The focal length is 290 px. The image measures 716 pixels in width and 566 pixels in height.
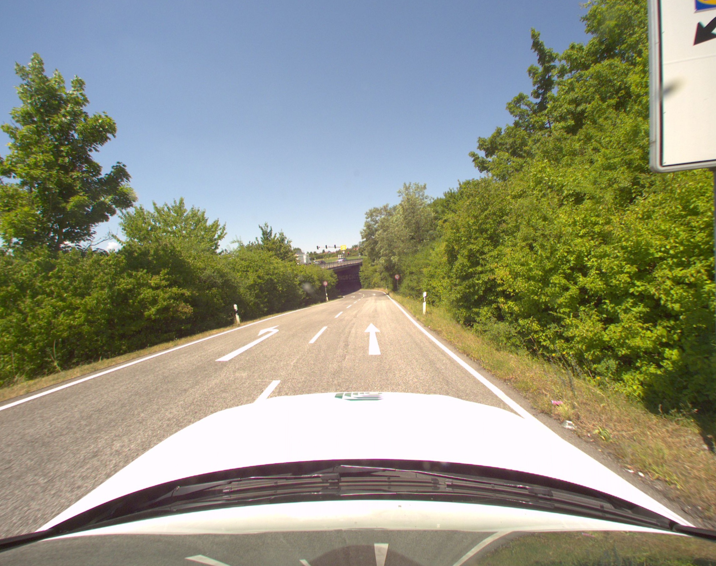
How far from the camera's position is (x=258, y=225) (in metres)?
32.2

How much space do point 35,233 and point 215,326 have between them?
6.32 m

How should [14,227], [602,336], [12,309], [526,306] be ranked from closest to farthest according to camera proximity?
[602,336], [526,306], [12,309], [14,227]

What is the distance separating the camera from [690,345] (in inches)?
141

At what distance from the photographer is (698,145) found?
92.2 inches

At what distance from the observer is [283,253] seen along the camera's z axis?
30520mm

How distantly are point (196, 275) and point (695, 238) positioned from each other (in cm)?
1408

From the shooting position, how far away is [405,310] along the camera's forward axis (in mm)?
15891

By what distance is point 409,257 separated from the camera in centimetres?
2543

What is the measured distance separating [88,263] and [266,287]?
10844 millimetres

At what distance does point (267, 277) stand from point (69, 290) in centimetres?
1196

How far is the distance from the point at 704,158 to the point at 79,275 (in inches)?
435

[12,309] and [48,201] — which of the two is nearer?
[12,309]

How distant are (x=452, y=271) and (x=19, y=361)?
35.5 ft

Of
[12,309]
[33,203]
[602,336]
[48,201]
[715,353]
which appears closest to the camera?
[715,353]

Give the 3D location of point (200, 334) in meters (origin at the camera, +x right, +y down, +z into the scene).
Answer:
(-5.39, 1.75, 9.98)

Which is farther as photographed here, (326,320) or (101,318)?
(326,320)

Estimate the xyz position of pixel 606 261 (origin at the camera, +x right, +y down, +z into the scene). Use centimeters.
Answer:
(384, -32, 456)

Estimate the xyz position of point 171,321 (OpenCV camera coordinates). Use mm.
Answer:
(-7106, 1458, 11027)

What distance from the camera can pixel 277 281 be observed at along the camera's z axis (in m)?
19.9

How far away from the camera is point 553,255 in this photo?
5445 millimetres

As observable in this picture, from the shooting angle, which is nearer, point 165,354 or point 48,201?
point 165,354

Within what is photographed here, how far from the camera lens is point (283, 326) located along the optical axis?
11.1 metres
